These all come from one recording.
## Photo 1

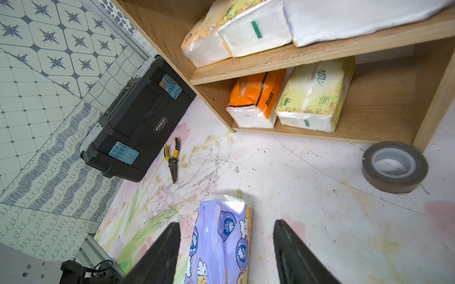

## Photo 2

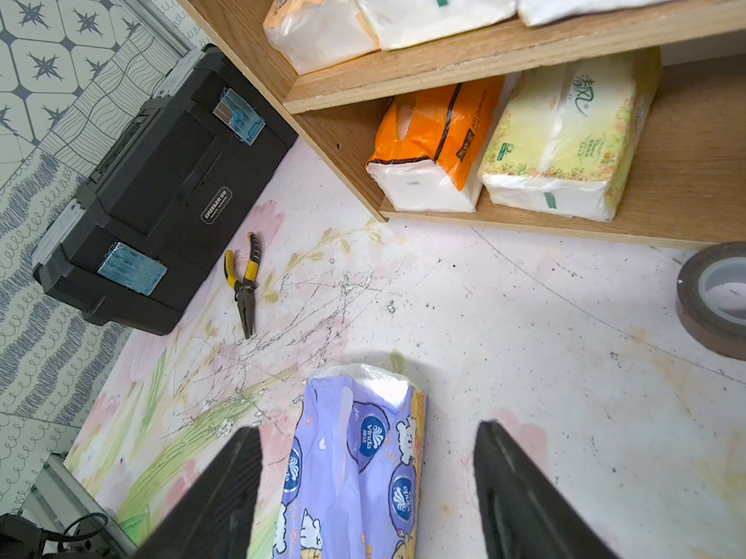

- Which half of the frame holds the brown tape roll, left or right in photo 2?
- Right.
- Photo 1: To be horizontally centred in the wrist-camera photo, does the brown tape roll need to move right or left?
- Left.
